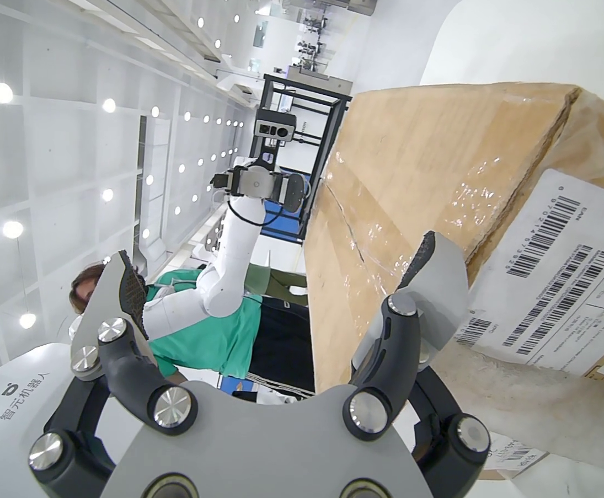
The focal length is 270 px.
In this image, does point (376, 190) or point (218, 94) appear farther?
point (218, 94)

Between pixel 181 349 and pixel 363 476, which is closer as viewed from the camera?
pixel 363 476

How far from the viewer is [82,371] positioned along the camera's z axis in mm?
69

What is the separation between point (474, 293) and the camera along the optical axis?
116 mm

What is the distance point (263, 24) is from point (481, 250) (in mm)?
6559

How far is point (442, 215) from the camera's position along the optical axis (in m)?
0.131

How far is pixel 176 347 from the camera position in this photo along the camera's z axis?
3.017ft

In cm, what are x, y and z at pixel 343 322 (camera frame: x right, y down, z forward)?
(2.9, 5.8, 21.5)

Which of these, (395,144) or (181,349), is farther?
(181,349)

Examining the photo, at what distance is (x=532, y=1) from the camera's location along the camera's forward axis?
25.7 cm

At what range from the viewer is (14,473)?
0.257 metres

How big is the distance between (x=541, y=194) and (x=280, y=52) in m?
6.304

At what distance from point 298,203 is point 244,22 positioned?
6413 millimetres

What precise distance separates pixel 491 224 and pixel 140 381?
0.411 feet

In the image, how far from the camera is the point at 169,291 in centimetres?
94.9

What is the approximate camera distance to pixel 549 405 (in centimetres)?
14.1

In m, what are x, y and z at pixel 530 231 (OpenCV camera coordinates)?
(0.084, -0.006, 0.099)
